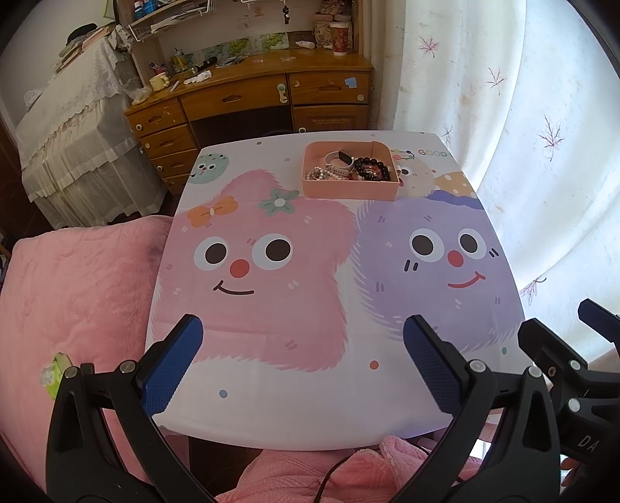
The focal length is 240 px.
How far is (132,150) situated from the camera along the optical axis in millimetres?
1027

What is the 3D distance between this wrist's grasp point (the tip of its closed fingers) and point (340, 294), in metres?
0.228

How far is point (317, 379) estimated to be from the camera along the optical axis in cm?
28.4

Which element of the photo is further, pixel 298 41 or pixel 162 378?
pixel 298 41

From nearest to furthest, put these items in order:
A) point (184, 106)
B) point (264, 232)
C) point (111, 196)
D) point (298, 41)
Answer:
point (264, 232), point (184, 106), point (298, 41), point (111, 196)

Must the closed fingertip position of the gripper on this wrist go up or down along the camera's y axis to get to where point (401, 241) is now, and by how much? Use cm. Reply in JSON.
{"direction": "up", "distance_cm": 3.7}

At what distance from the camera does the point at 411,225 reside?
1.321 feet

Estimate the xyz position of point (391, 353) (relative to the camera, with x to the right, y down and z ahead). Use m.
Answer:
(0.122, 0.155, 0.293)

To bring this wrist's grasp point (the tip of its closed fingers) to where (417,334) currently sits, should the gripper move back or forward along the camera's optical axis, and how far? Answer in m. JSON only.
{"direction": "back", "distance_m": 0.039}

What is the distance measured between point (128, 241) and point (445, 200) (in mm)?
868

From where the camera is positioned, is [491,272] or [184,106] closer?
[491,272]

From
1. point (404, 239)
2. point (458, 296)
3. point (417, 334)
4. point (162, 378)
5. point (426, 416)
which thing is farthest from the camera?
point (404, 239)

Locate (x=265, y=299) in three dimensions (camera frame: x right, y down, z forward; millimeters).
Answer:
(-59, 86, 354)

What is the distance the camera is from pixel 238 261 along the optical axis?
15.51 inches

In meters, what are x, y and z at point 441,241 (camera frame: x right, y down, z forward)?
(0.248, -0.002, 0.379)

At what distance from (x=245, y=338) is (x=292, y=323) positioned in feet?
0.243

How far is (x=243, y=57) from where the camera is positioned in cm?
97.1

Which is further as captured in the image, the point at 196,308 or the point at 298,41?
the point at 298,41

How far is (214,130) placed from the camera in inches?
42.10

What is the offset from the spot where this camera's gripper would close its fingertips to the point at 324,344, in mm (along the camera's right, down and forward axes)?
(28, 107, 181)

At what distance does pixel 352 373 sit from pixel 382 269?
0.550 ft

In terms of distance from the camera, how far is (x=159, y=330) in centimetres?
33.2

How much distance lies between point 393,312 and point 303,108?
0.922 m

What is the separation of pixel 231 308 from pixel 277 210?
7.83 inches

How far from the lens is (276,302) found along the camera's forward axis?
350 mm

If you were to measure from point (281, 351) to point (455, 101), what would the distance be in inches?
25.24

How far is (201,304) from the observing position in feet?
1.167
